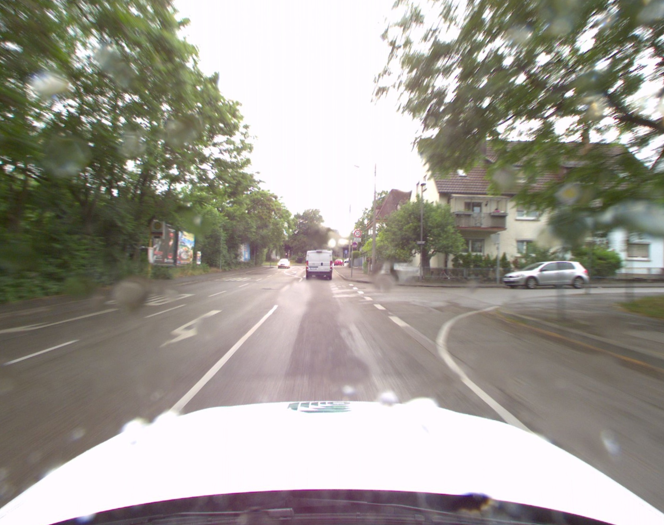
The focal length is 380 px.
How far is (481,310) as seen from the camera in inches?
503

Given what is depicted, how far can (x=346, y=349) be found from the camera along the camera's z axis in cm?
674

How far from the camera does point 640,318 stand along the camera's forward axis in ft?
31.3

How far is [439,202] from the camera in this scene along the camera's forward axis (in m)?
28.4

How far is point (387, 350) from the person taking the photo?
21.7 feet

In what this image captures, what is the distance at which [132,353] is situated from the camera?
6.27 metres

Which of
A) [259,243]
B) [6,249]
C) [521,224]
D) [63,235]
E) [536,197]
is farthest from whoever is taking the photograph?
[259,243]

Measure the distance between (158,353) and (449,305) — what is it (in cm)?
982

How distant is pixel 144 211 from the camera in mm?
18458

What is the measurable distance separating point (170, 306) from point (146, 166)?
15.1 feet

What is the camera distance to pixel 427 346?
22.3 ft

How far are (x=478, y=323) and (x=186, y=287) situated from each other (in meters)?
16.0

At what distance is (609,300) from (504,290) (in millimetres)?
6182

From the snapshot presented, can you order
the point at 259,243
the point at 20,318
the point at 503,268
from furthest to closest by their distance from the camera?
the point at 259,243, the point at 503,268, the point at 20,318

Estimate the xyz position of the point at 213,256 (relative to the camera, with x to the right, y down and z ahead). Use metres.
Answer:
(-11.21, -0.54, 35.71)

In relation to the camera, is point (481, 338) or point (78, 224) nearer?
point (481, 338)

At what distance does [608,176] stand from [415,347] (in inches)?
295

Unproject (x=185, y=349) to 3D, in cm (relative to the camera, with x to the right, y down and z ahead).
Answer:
(-258, 149, 662)

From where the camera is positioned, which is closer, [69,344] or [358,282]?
[69,344]

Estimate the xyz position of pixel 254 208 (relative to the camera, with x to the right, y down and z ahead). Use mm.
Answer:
(-9487, -6430, 45900)

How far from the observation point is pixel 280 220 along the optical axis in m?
53.2

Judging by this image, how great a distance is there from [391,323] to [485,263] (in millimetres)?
17702

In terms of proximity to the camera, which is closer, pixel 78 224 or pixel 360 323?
pixel 360 323
